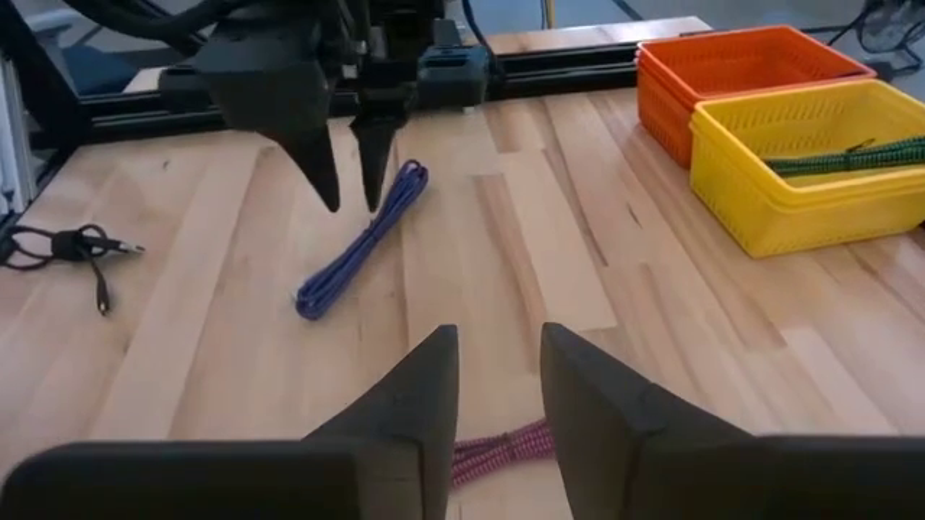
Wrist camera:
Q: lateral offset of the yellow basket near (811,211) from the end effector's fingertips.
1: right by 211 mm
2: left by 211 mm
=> 1
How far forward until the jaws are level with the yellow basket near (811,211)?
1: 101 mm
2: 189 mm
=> 2
